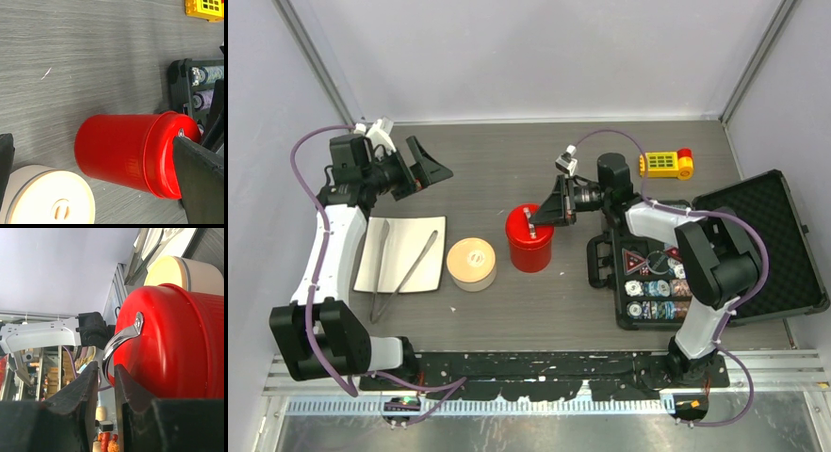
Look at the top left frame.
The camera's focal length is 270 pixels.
Query: I want to know how far the red canister at pixel 125,152 is from point 128,167.
Result: 1.9 centimeters
Query: Could you check which is nearer to the camera, the red canister at pixel 125,152 or point 63,29?
Result: The red canister at pixel 125,152
Query: From this vantage point, how far off is point 128,179?
Result: 34.7 centimeters
Query: For the log: distance between point 218,77 and point 46,181?
Result: 46.1 centimeters
Query: Please determine whether point 46,181 is closer to the camera than point 59,20.
Result: Yes
Query: Of point 12,41 and point 218,77, which one is farther from the camera?
Result: Point 218,77
Query: Can you measure point 63,29 to point 128,179?
Result: 23.9 centimeters
